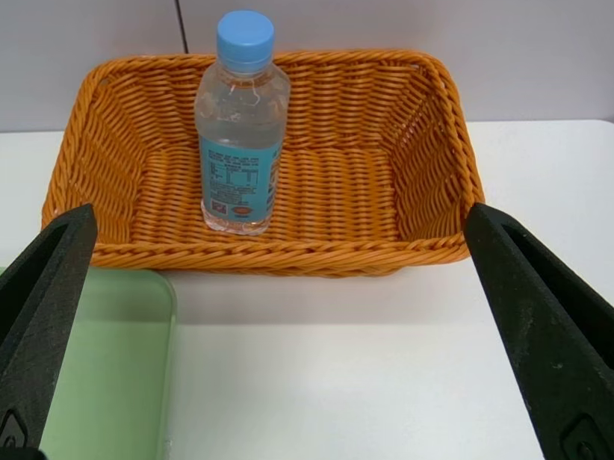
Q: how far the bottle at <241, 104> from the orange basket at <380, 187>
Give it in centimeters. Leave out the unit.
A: 18.1
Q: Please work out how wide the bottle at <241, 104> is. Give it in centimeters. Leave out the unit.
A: 5.6
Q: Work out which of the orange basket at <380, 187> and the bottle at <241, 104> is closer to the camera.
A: bottle
